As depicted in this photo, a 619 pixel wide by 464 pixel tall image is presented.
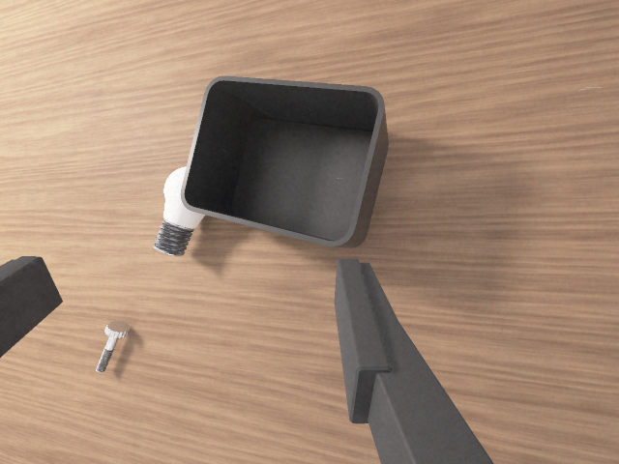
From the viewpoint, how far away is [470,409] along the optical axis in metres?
0.187

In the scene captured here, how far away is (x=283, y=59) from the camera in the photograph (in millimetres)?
245

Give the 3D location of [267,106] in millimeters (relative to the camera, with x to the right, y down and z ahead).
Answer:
(-31, -94, 215)

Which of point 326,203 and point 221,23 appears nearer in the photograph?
point 326,203

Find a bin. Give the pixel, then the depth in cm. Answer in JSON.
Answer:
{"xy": [288, 158], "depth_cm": 23.4}

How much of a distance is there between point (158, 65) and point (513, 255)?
0.350 meters

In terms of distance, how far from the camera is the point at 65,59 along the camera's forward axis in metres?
0.329

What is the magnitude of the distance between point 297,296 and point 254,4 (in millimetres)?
259

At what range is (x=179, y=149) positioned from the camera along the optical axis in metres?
0.272

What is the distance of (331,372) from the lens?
0.215 metres

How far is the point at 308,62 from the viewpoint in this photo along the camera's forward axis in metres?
0.238

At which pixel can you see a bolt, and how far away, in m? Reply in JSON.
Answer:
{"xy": [114, 333], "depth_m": 0.258}

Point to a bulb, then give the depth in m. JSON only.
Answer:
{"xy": [176, 218], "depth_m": 0.226}

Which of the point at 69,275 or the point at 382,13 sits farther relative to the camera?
the point at 69,275

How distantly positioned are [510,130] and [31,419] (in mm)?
517

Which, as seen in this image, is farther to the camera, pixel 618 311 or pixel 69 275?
pixel 69 275

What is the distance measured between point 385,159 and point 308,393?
0.609 ft

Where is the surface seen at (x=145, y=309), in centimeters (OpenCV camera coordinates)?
(-15.4, 7.3, 27.1)

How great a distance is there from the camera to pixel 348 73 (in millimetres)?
227

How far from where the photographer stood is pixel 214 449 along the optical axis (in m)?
0.240
